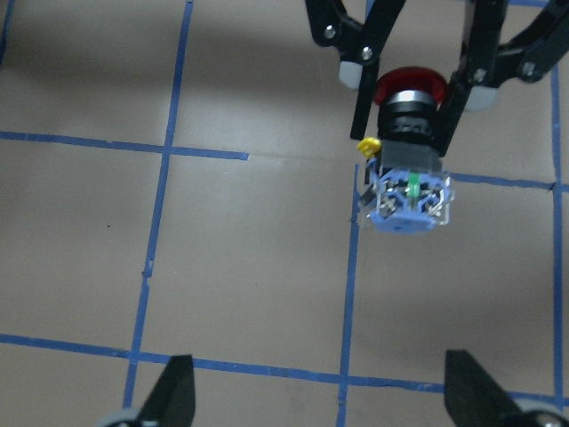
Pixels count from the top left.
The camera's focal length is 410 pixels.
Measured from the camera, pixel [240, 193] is 19.9 inches away.
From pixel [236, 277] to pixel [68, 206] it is 8.9 inches.
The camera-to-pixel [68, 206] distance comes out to 19.9 inches.
